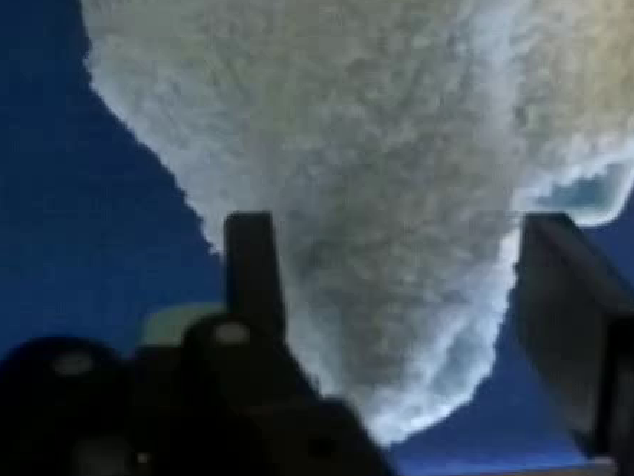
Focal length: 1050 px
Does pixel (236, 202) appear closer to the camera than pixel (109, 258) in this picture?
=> Yes.
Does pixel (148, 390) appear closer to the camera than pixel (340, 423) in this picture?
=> No.
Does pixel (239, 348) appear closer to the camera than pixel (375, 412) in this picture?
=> Yes.
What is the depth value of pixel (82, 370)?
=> Approx. 11.6 cm.
